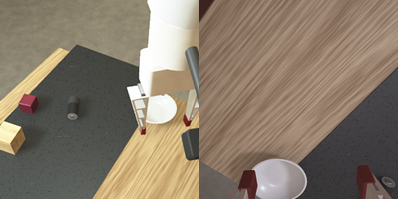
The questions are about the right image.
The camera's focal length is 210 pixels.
Operator: What's the range from the camera to the bowl near x=279, y=179? No need to be exact.
Robot: 362 mm
Operator: Guess how far the battery near x=388, y=184 is from the lens. No need to be exact.
Robot: 346 mm
Operator: If I drew a straight line from the battery near x=388, y=184 to the bowl near x=279, y=179, how long would it be? No need to be exact.
Robot: 180 mm
Operator: Need depth of point x=328, y=66 from the camera. No need to be exact.
Robot: 285 mm
Operator: At what distance from the camera does point x=367, y=52 appear? No need to be exact.
Robot: 277 mm
